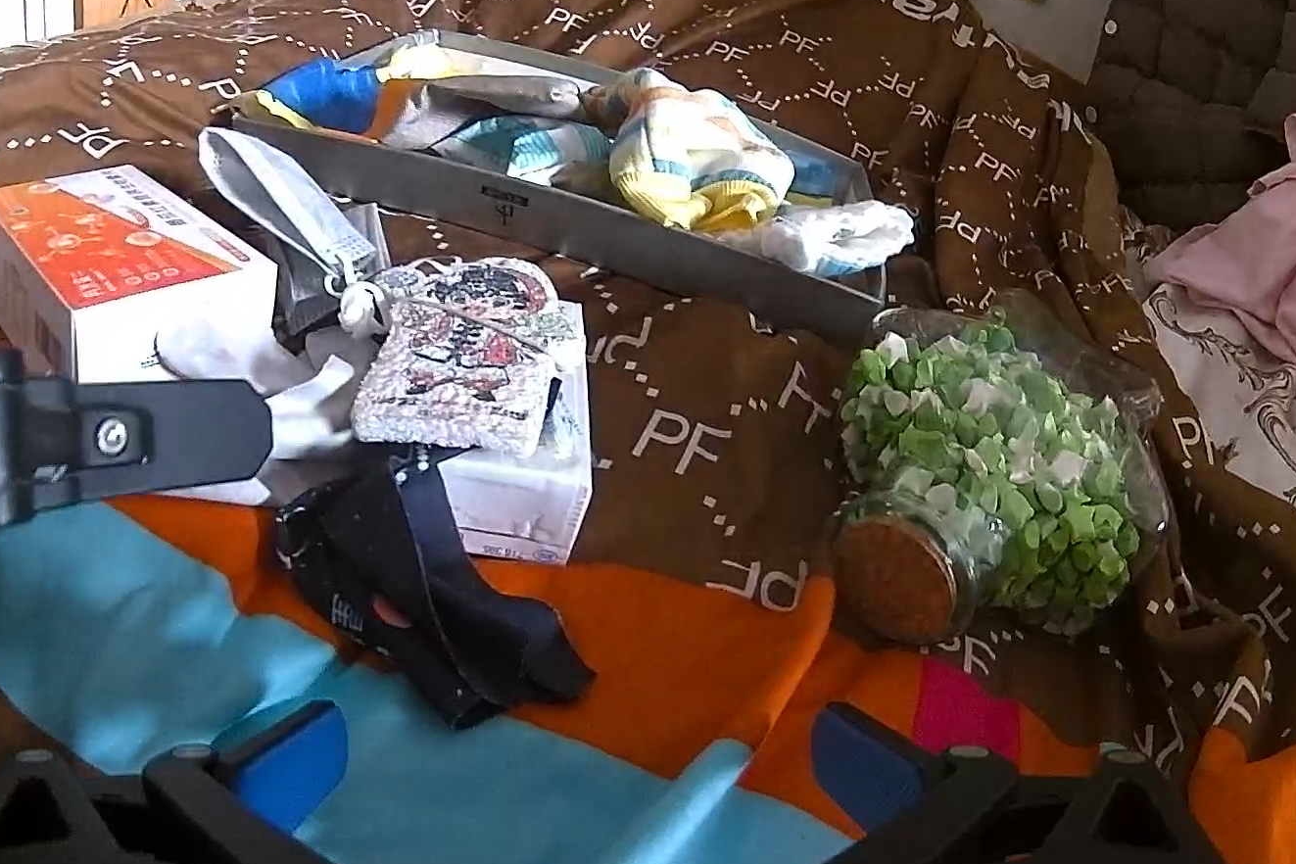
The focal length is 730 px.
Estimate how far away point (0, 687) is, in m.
0.134
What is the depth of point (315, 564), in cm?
18.5
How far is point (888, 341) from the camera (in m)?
0.255
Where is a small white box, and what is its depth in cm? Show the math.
Pixel: (518, 508)
Edge pixels: (441, 471), (591, 464)
Size in the image = √((591 - 441)² + (471 - 464)²) = 150 px
Physical size ≈ 4.3 cm
Depth = focal length · physical size / size in the image = 730 · 4.3 / 150 = 20.9 cm
